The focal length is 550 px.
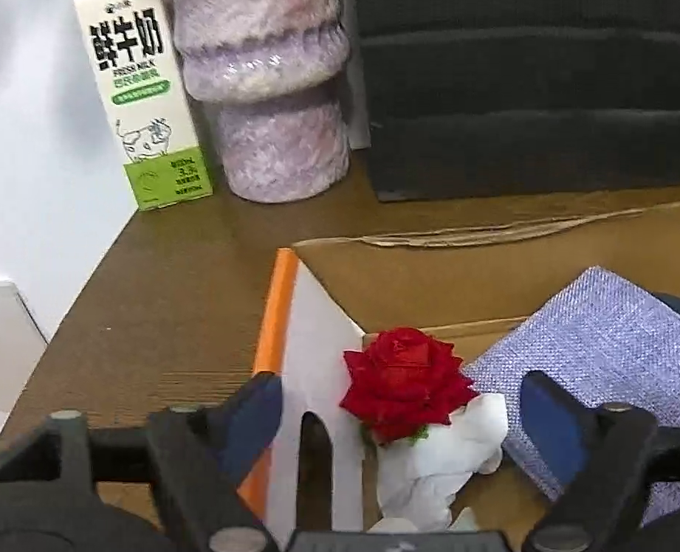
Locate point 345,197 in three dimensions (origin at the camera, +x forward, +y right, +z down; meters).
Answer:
(0.437, 0.004, -0.062)

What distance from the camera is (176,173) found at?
459 mm

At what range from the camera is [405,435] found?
0.229 meters

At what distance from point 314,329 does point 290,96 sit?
21.3 centimetres

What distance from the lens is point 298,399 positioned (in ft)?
0.694

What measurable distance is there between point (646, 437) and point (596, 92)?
336 mm

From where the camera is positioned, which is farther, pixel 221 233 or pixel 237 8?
pixel 221 233

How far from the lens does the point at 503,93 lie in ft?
1.181

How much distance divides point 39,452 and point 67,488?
23mm

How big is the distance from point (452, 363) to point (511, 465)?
54mm

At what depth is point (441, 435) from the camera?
223 mm

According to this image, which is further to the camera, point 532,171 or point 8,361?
point 8,361

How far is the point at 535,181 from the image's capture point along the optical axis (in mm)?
392

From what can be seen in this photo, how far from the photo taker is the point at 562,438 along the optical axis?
0.111 m

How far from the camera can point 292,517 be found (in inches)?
6.83

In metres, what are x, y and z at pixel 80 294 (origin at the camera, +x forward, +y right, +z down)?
(0.391, -0.200, 0.016)

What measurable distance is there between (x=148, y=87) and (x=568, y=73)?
12.74 inches

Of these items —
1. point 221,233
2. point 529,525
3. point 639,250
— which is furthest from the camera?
point 221,233

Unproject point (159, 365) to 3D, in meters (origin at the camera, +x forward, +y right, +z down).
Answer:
(0.320, -0.110, 0.055)

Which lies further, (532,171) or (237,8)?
(532,171)

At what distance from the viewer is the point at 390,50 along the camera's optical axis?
353mm

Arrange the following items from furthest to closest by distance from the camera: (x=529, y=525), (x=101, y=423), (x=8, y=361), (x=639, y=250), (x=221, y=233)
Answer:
(x=8, y=361) > (x=221, y=233) > (x=101, y=423) > (x=639, y=250) > (x=529, y=525)

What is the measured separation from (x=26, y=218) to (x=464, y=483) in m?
0.658
